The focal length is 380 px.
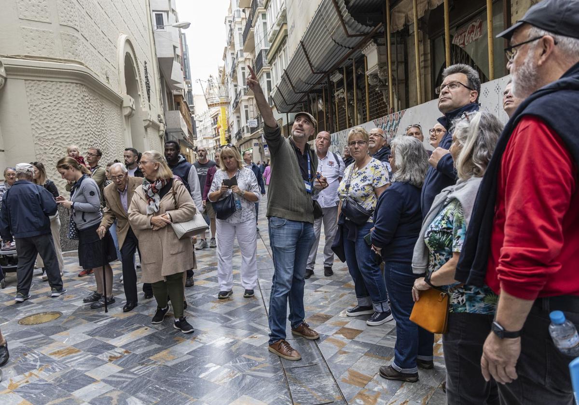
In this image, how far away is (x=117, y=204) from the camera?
4.67m

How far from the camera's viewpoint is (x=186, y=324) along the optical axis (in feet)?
12.9

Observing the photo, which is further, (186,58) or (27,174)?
(186,58)

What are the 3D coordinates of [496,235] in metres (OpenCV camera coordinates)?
(0.73, 0.12, 1.35)

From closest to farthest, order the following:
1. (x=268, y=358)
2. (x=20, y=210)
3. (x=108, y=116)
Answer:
1. (x=268, y=358)
2. (x=20, y=210)
3. (x=108, y=116)

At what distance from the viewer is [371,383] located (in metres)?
2.79

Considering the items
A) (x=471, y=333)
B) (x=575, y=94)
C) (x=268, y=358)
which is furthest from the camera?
(x=268, y=358)

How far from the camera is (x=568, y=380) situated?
1.24 metres

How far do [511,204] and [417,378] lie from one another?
204cm

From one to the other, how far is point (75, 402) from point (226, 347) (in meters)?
1.23

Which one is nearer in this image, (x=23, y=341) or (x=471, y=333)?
(x=471, y=333)

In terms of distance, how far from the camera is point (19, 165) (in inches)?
210

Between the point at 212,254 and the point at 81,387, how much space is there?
4441mm

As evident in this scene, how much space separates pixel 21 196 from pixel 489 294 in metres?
5.74

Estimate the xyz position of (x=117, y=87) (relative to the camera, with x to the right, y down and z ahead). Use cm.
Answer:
(-574, -382, 1267)

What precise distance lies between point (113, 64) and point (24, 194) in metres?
8.59

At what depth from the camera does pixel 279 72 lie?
23.1m

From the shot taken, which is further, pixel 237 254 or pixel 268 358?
pixel 237 254

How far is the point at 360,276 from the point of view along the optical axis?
409 cm

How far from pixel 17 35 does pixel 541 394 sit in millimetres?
10295

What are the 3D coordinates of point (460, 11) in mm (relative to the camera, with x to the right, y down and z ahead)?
(2959, -3301, 6574)

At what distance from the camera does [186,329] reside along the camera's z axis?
3.88 metres

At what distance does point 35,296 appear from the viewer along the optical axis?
5.57m
